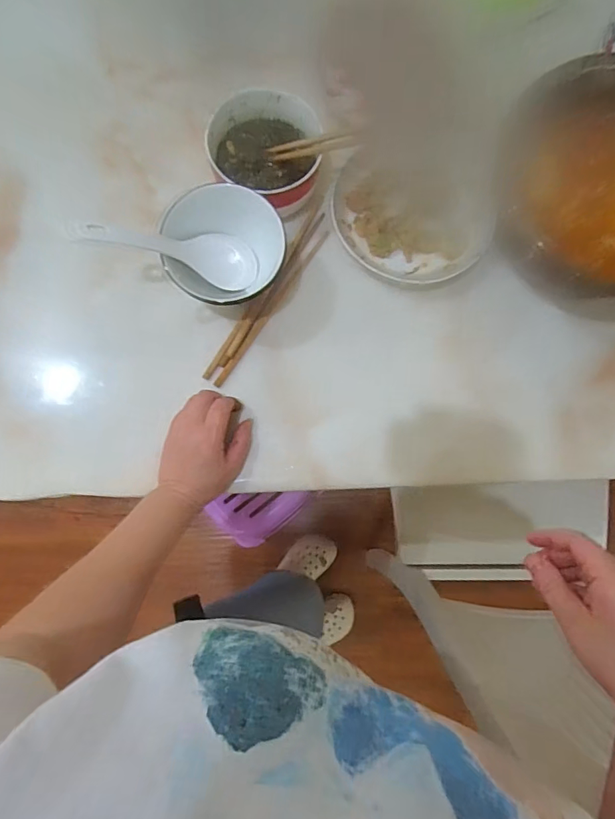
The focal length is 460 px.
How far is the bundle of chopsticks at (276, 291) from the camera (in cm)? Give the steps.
Endpoints: (324, 215), (212, 383)
Real size ~ 24.4 cm
Size in the image = sqrt((324 - 212)**2 + (383 - 215)**2) = 202 px
Depth = focal length * real size / size in the image = 460 * 24.4 / 202 = 55.6 cm
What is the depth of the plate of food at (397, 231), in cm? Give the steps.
Endpoints: (332, 191), (483, 253)
Real size ~ 20.5 cm
Size in the image = sqrt((483 - 332)**2 + (253 - 191)**2) = 163 px
Depth = focal length * real size / size in the image = 460 * 20.5 / 163 = 57.9 cm
